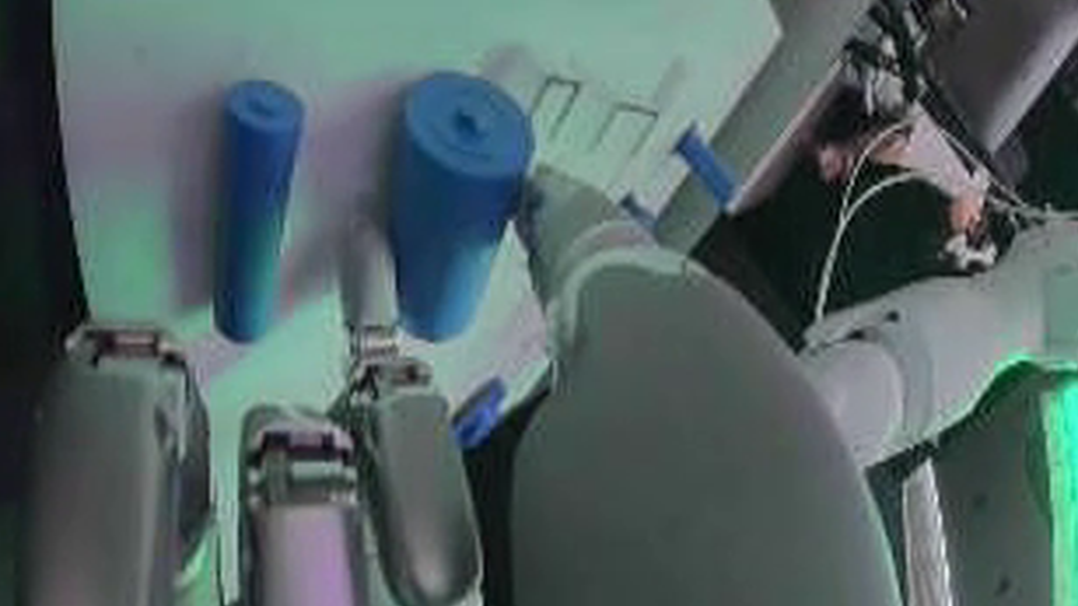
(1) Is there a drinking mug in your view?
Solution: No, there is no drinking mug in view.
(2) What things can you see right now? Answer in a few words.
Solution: Two blue cylinders, pale marked sheet, blue strips, grey robot fingers, cables
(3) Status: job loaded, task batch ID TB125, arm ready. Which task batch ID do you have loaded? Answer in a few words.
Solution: Task batch TB125
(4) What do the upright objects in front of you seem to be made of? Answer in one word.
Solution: Plastic
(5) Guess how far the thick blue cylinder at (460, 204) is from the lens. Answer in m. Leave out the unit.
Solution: 0.105
